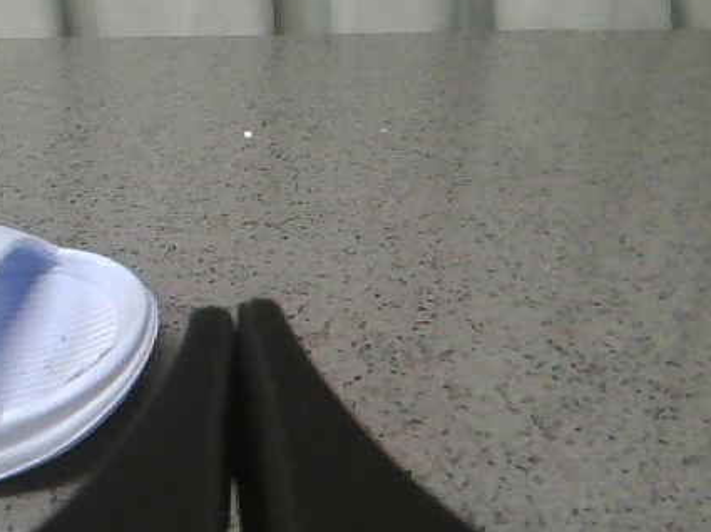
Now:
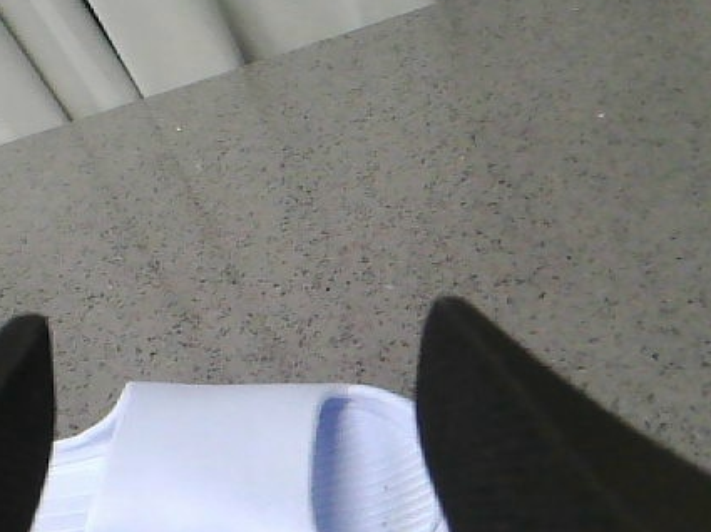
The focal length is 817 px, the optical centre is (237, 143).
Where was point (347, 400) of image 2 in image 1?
[53, 263]
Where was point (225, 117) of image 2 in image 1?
[24, 67]
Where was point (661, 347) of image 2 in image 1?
[384, 290]
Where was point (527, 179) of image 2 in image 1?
[302, 159]
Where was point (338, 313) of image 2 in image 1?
[75, 221]
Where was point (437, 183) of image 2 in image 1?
[217, 147]
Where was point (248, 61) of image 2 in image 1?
[67, 34]
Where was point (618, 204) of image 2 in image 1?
[378, 190]
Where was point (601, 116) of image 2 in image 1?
[383, 131]
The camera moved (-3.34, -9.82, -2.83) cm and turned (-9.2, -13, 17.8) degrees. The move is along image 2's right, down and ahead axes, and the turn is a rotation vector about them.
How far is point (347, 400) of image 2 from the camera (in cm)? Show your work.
In image 1: (53, 263)
Lens distortion: small
Corrected for the turn = (53, 263) rotated by (9.2, 13, -17.8) degrees = (264, 152)
Disparity in y = 152 - 400 = -248 px
Pixels from centre = 152 - 143 = 9 px
Depth = (focal length * move down - pixels from centre * move ahead) / disparity = (817 * (-9.82) - 9 * (-2.83)) / (-248) = (-8022.94 - (-25.47)) / (-248) = -7997.47 / (-248) = 32.2 cm
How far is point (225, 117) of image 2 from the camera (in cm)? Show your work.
In image 1: (24, 67)
Lens distortion: small
Corrected for the turn = (24, 67) rotated by (9.2, 13, -17.8) degrees = (176, -21)
Disparity in y = -21 - 117 = -138 px
Pixels from centre = -21 - 143 = -164 px
Depth = (focal length * move down - pixels from centre * move ahead) / disparity = (817 * (-9.82) - (-164) * (-2.83)) / (-138) = (-8022.94 - 464.12) / (-138) = -8487.06 / (-138) = 61.5 cm
